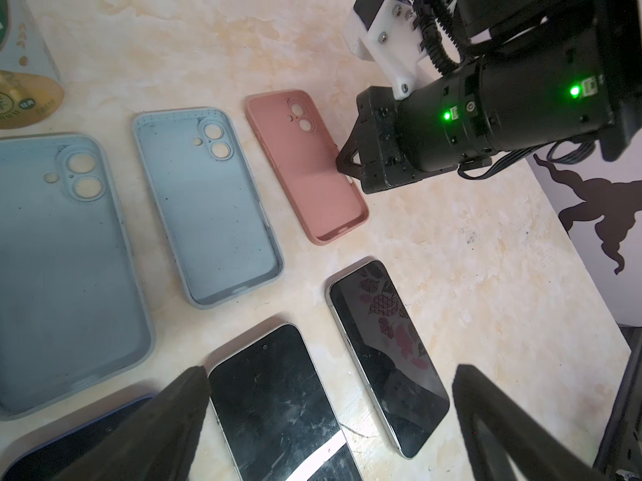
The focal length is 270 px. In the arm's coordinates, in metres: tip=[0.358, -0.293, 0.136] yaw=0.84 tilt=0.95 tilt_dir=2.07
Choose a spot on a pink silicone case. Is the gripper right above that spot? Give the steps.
Pink silicone case: at (306, 166)
Spot straight below the gripper: (257, 370)
Gap right in the picture ≈ 0.032 m
Gap up in the picture ≈ 0.172 m
Picture right, in the arm's axes = (cos(yaw), sin(yaw)) = (cos(0.84), sin(0.84)) = (0.667, 0.745)
Picture up, in the arm's axes = (-sin(yaw), cos(yaw)) = (-0.745, 0.667)
Move = gap right * picture right + gap up * picture up = 0.032 * (0.667, 0.745) + 0.172 * (-0.745, 0.667) = (-0.107, 0.139) m
New position = tip + move = (0.358, -0.293) + (-0.107, 0.139) = (0.251, -0.154) m
Length of the move = sqrt((-0.107)^2 + 0.139^2) = 0.175 m
Lined up (within 0.02 m)? 0.175 >= 0.02, so no
